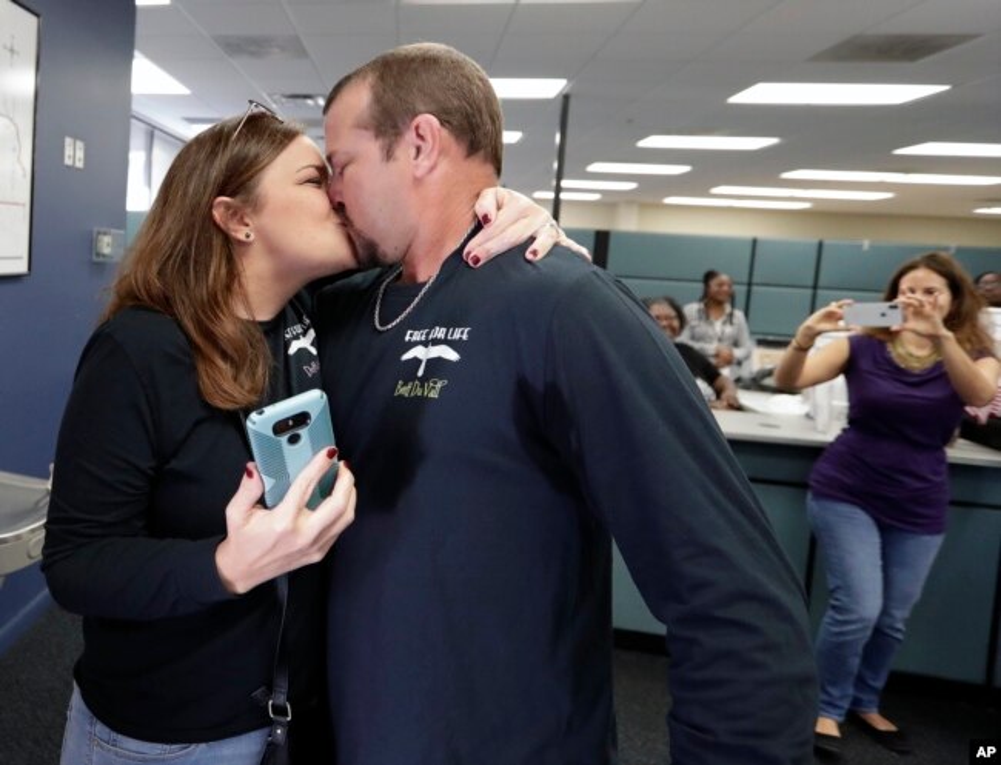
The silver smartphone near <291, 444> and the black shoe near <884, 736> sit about 7.1 feet from each other.
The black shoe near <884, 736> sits 9.1 feet from the camera.
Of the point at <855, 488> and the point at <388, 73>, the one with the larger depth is the point at <855, 488>.
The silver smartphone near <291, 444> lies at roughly 4.4 feet from the camera.
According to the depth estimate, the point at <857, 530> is 8.6 feet from the camera.
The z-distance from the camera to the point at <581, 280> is 4.6 feet.
